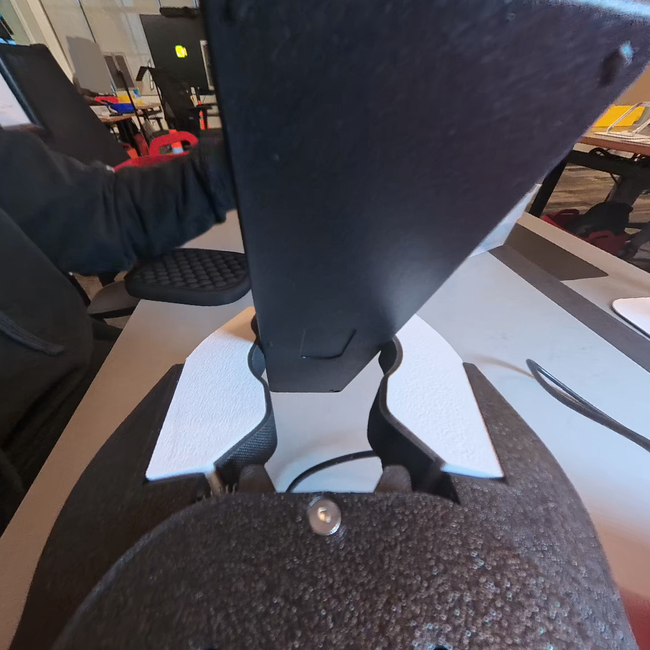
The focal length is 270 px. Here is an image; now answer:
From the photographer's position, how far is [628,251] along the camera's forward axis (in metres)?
1.737

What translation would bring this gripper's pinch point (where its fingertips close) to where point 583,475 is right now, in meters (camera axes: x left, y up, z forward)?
(-0.196, -0.122, 0.062)

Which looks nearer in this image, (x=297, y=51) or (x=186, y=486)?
(x=297, y=51)

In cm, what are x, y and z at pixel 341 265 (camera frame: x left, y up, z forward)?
(-0.4, 1.4, 6.5)

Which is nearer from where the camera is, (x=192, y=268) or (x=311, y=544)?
(x=311, y=544)

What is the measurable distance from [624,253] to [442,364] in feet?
8.359

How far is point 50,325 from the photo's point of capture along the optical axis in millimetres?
264

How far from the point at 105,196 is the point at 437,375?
17.44 inches

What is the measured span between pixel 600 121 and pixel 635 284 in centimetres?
216.7

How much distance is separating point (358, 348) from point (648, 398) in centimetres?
33.1

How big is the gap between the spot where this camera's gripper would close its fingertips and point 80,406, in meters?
0.264

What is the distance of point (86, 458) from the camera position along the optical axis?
21.7 cm

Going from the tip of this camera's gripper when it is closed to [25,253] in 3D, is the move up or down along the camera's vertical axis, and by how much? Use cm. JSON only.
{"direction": "up", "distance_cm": 6.6}

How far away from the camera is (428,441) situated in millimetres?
66

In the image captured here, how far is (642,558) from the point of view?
17.0 centimetres

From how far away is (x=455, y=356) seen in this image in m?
0.093

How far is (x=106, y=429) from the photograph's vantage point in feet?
0.775

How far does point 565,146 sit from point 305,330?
7.2 cm

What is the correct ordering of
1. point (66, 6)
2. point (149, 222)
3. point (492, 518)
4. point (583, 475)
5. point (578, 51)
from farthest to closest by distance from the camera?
point (66, 6) → point (149, 222) → point (583, 475) → point (492, 518) → point (578, 51)

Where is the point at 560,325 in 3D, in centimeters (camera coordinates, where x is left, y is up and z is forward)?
(-28.6, 0.0, 33.2)

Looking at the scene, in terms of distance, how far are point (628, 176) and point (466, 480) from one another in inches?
81.79

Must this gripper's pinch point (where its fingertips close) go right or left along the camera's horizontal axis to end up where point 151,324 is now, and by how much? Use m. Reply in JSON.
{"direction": "left", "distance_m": 0.216}

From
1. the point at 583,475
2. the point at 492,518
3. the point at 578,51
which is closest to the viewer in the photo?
the point at 578,51

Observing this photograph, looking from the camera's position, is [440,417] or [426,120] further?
[440,417]

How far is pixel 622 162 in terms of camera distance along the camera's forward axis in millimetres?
1357

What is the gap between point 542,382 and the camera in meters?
0.268

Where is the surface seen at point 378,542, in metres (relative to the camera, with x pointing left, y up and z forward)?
(-0.009, -0.037, 0.046)
